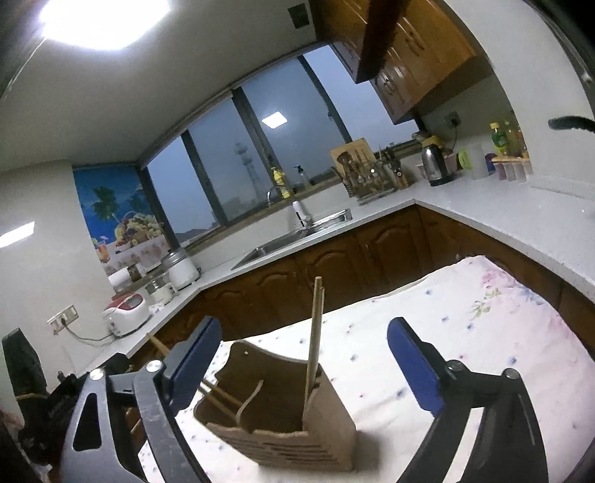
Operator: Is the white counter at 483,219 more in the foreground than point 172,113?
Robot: Yep
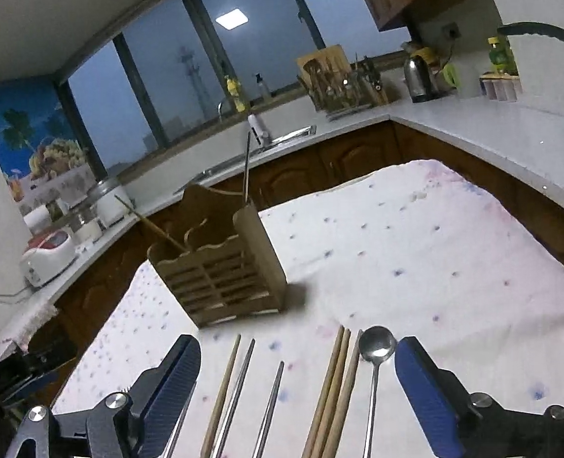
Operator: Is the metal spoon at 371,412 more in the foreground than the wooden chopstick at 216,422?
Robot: Yep
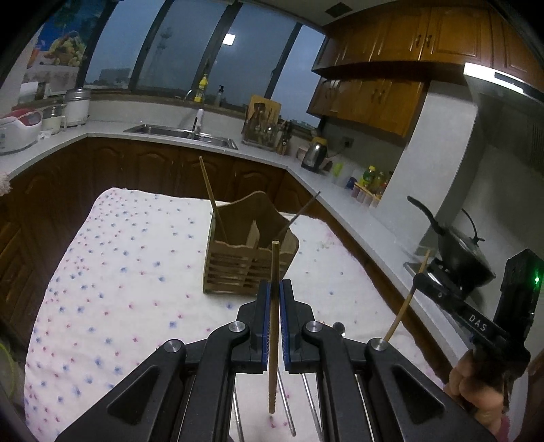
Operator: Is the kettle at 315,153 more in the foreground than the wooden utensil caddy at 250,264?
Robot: Nope
